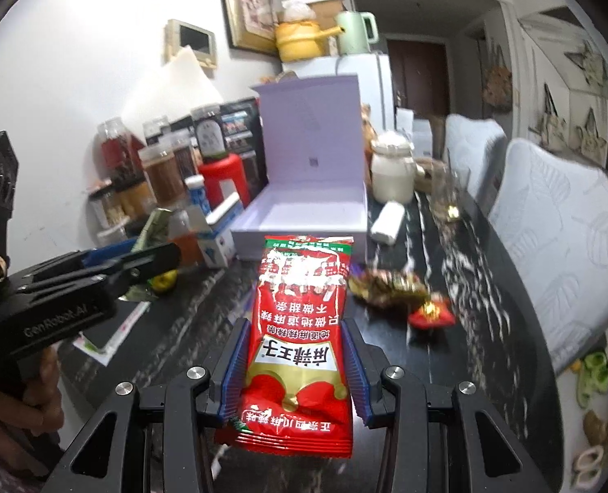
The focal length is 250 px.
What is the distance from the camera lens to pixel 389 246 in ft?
1.353

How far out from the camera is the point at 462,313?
0.887ft

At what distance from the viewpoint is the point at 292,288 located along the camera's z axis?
0.413ft

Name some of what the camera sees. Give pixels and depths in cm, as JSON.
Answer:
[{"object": "red snack packet", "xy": [301, 338], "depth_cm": 10.5}, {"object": "small red pouch", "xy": [431, 314], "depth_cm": 24.0}, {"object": "crumpled brown-gold wrapper", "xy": [387, 289], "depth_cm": 27.9}]

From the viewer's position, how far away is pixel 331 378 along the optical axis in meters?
0.093

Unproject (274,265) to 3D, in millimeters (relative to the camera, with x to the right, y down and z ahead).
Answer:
(-17, 11, 140)

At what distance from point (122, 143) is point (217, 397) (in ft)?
1.710

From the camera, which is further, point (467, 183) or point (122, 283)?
point (467, 183)

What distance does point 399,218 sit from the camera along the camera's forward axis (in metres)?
0.458

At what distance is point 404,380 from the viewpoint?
68 millimetres

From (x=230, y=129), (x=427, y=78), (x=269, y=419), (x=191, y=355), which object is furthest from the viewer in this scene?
(x=427, y=78)

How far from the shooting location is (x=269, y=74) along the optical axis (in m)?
1.039

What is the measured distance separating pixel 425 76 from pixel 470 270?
3884 mm

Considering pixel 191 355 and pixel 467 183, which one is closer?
pixel 191 355

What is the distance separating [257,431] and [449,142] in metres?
1.061

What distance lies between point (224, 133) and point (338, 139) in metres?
0.236

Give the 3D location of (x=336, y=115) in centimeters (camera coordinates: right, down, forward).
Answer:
(7.0, -27.6, 47.8)

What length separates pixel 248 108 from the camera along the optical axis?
517mm
